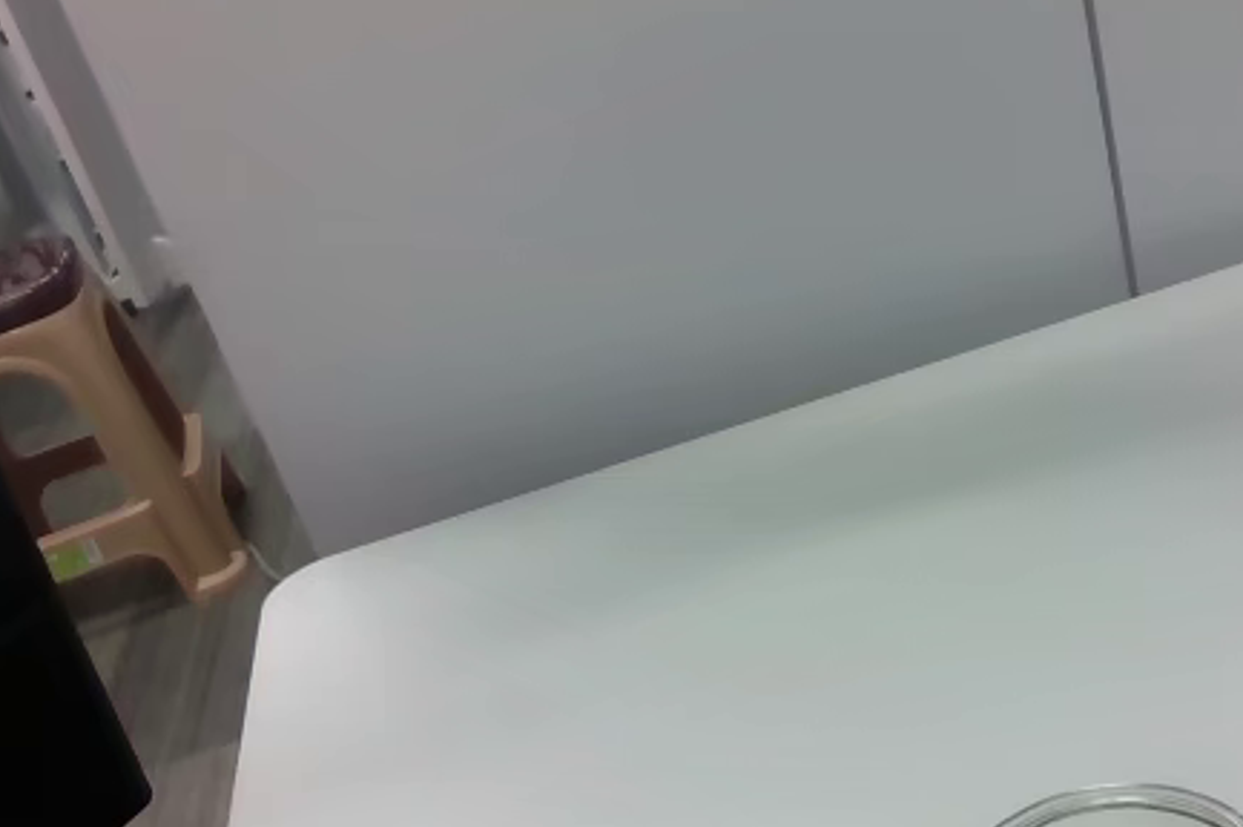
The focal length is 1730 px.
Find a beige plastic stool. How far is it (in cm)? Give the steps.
Pixel: (21, 314)
Edge pixels: (2, 253), (164, 564)
Apparent size = sqrt((164 - 2)^2 + (564 - 253)^2) = 351 px
Real size ≈ 49.8 cm
Distance = focal length * real size / apparent size = 1730 * 49.8 / 351 = 245.5 cm
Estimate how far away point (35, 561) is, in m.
0.73
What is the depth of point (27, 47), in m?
3.28
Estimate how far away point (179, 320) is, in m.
3.36
